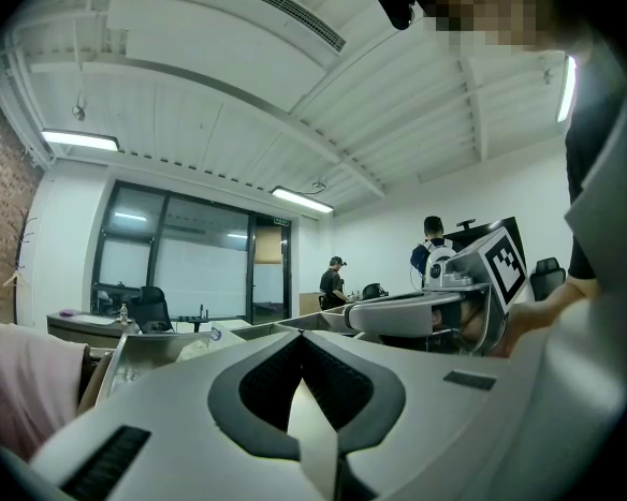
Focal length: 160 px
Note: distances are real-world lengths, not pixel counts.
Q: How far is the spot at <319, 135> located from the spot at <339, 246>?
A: 2.27 m
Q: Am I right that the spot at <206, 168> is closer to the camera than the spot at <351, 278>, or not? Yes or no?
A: yes
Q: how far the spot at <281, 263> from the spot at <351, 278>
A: 1.52 m
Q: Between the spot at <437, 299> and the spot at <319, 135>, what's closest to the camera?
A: the spot at <437, 299>
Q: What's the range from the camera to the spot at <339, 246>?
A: 3.57 m
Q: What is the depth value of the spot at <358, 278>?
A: 3.17 m
